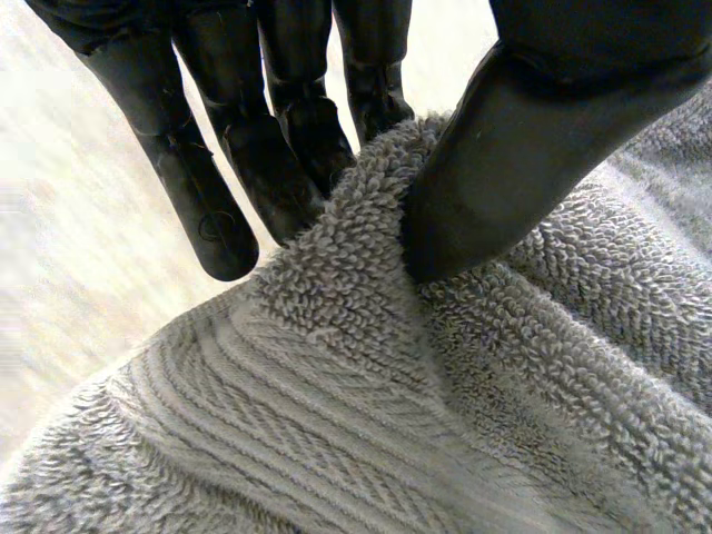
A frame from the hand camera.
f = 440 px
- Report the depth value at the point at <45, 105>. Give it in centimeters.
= 49.8
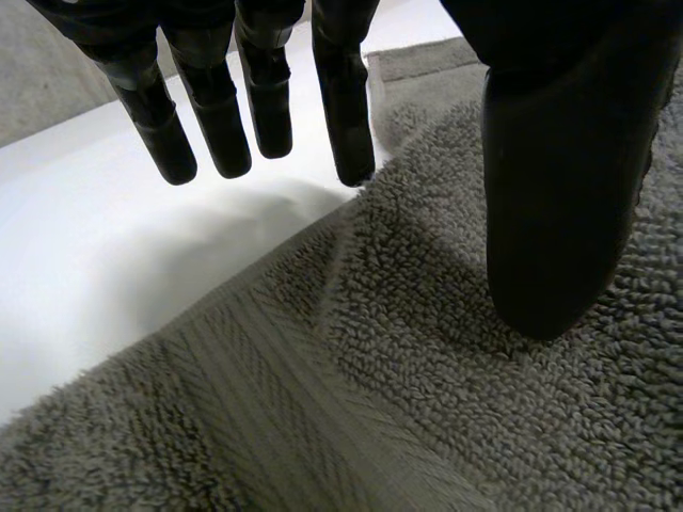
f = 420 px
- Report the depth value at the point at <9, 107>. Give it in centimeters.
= 43.7
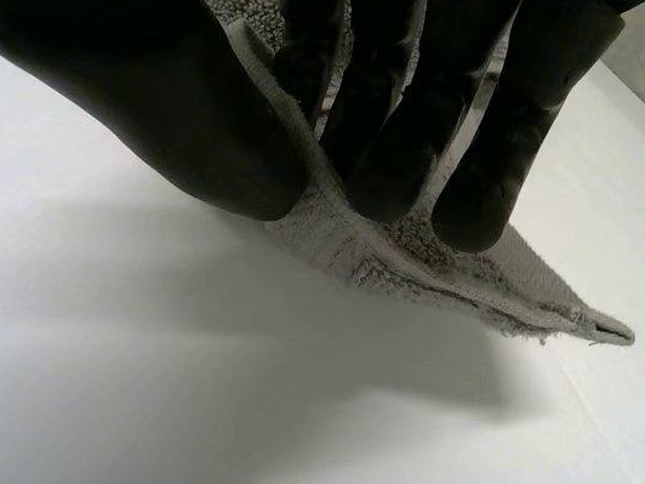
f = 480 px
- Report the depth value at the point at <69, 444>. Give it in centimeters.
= 11.1
